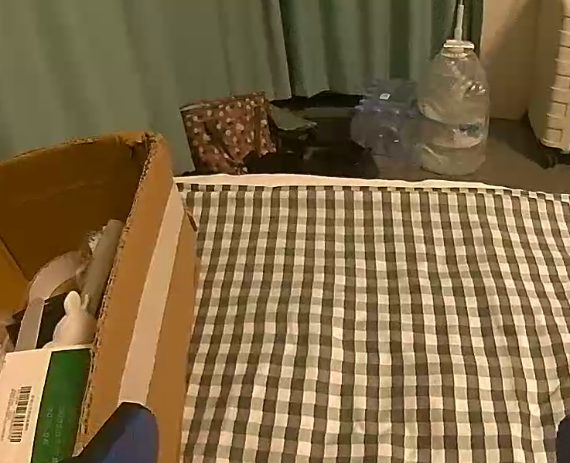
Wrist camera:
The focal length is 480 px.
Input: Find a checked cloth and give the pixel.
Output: <437, 332>
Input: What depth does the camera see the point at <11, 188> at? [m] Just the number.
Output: 0.371
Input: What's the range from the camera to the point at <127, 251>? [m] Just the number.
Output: 0.257
